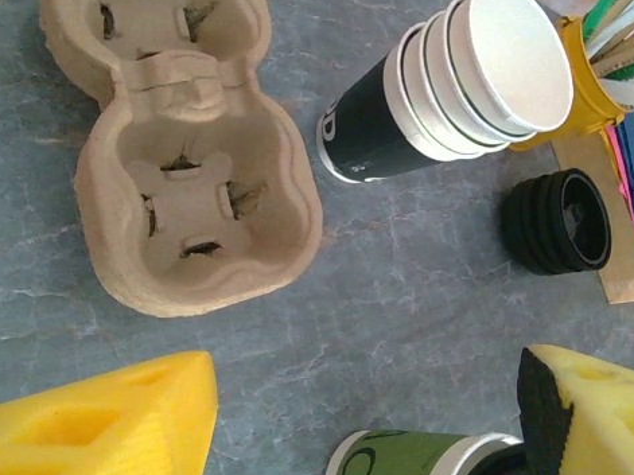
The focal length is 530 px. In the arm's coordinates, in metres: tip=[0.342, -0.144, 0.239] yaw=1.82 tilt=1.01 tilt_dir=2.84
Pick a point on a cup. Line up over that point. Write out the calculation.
Cup: at (405, 471)
Spot straight below the gripper: (80, 378)
Offset right in the picture ≈ 0.139 m
Offset up in the picture ≈ -0.046 m
Picture right, in the arm's axes = (cos(yaw), sin(yaw)) = (cos(1.82), sin(1.82)) = (-0.247, 0.969)
Picture up, in the arm's axes = (-sin(yaw), cos(yaw)) = (-0.969, -0.247)
Move = offset right × picture right + offset up × picture up = 0.139 × (-0.247, 0.969) + (-0.046) × (-0.969, -0.247) = (0.010, 0.146) m
Goal = tip + move = (0.342, -0.144) + (0.010, 0.146) = (0.352, 0.002) m
Length of the move = √(0.010² + 0.146²) = 0.146 m
Lined up before moving (within 0.02 m)? 0.146 ≥ 0.02, so no
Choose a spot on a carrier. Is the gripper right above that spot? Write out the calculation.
Carrier: at (170, 124)
Spot straight below the gripper: (80, 378)
Offset right in the picture ≈ 0.007 m
Offset up in the picture ≈ 0.113 m
Picture right, in the arm's axes = (cos(yaw), sin(yaw)) = (cos(1.82), sin(1.82)) = (-0.247, 0.969)
Picture up, in the arm's axes = (-sin(yaw), cos(yaw)) = (-0.969, -0.247)
Move = offset right × picture right + offset up × picture up = 0.007 × (-0.247, 0.969) + 0.113 × (-0.969, -0.247) = (-0.111, -0.021) m
Goal = tip + move = (0.342, -0.144) + (-0.111, -0.021) = (0.231, -0.165) m
Length of the move = √((-0.111)² + (-0.021)²) = 0.113 m
Lined up (within 0.02 m)? 0.113 ≥ 0.02, so no
